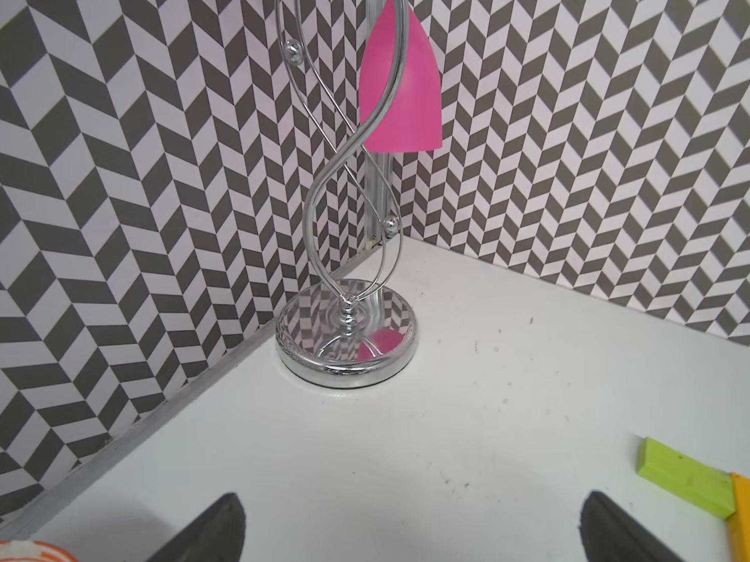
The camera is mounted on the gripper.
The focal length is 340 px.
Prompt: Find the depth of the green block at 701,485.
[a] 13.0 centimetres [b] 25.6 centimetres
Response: [b]

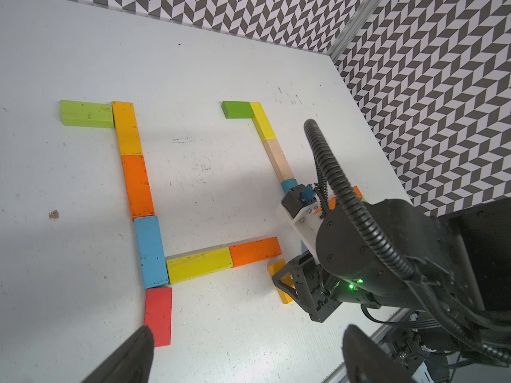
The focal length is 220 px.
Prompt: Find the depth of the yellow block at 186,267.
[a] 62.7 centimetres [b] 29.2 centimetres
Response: [b]

